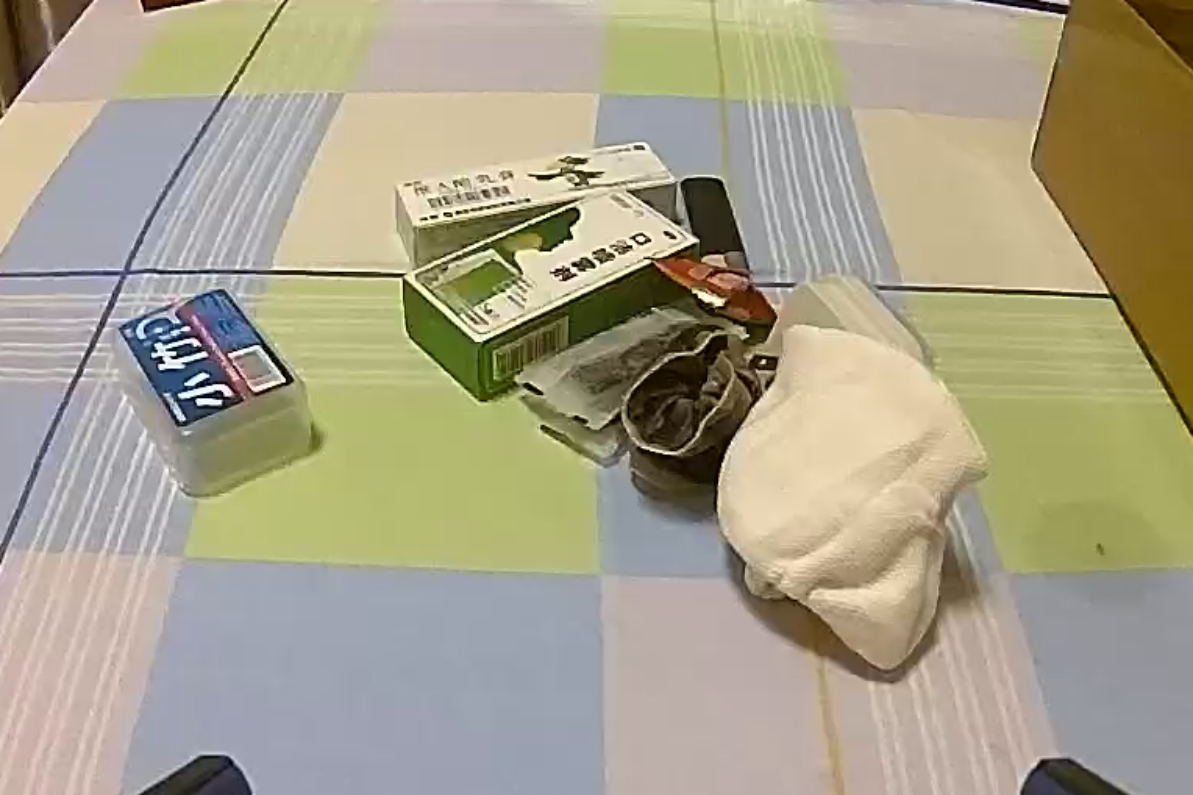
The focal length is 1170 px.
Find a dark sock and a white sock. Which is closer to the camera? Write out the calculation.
Dark sock: at (676, 417), depth ≈ 41.3 cm
White sock: at (850, 492), depth ≈ 36.0 cm
Depths: 36.0 < 41.3
Closer: white sock
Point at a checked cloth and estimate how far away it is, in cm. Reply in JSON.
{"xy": [386, 683], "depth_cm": 36.3}
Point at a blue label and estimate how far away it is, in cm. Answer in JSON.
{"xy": [216, 394], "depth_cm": 40.7}
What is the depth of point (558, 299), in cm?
45.9
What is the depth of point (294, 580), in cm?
38.9
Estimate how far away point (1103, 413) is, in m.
0.480
